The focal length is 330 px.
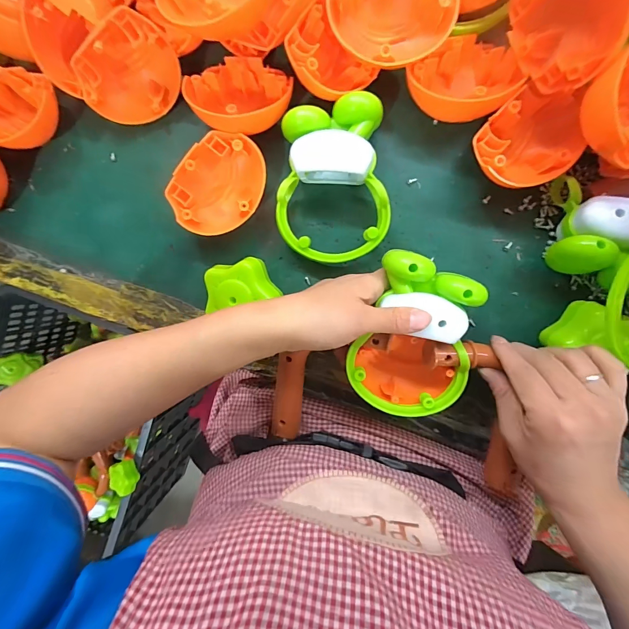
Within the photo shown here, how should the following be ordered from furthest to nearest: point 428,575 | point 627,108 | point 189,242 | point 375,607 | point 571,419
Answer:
point 189,242, point 627,108, point 571,419, point 428,575, point 375,607

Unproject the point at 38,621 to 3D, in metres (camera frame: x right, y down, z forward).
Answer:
(-0.119, 0.132, 0.143)

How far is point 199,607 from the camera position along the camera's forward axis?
14.9 centimetres

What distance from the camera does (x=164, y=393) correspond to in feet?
0.763

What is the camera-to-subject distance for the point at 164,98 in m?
0.314

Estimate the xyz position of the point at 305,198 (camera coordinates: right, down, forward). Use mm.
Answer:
(-8, -111, 320)

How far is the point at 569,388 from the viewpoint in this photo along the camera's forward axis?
0.226 metres

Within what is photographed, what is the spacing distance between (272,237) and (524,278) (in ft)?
0.782

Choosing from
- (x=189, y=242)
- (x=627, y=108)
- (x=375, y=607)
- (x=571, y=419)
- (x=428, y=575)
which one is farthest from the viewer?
(x=189, y=242)

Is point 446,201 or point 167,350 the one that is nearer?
point 167,350

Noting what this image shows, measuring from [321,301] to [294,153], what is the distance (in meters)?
0.132

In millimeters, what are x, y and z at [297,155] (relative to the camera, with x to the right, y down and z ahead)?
(-14, -131, 274)

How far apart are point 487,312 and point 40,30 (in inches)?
17.73

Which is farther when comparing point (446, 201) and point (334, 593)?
point (446, 201)

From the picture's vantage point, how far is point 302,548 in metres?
0.175

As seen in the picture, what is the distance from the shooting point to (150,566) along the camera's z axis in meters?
0.175

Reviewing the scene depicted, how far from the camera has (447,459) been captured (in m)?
0.323

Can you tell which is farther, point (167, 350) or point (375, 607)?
point (167, 350)

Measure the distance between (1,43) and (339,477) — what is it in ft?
1.599

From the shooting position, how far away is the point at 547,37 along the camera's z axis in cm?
24.4

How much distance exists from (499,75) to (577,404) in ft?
0.850

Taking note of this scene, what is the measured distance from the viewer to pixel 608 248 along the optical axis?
0.240m

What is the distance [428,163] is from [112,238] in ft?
1.061
